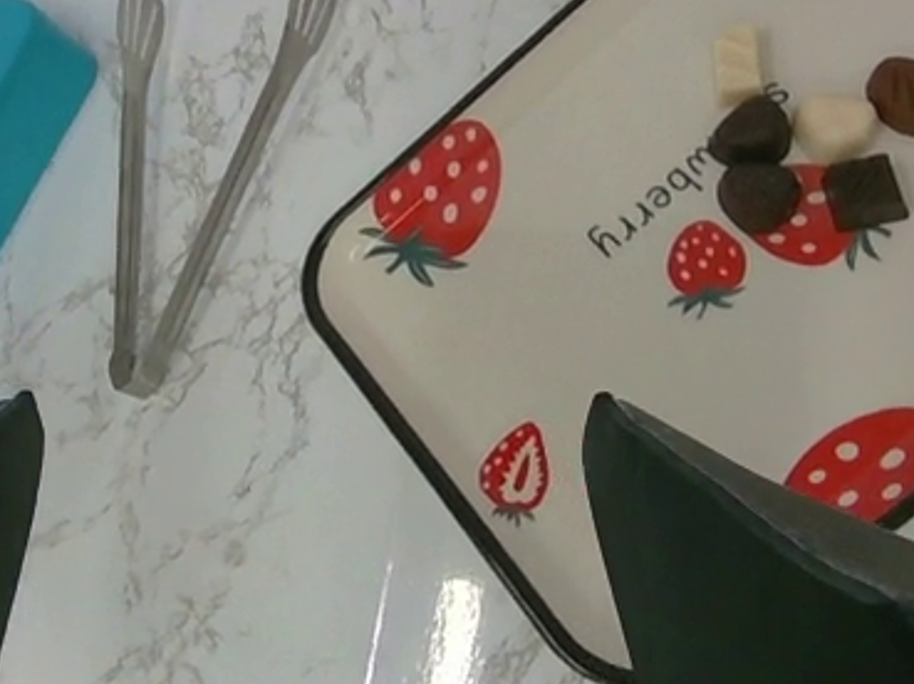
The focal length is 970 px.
Straight-line range from the fingertips to the strawberry-printed tray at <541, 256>: 32.3 cm.
The distance separating the chocolate at <905, 90> from the fingertips is 35.7 cm.
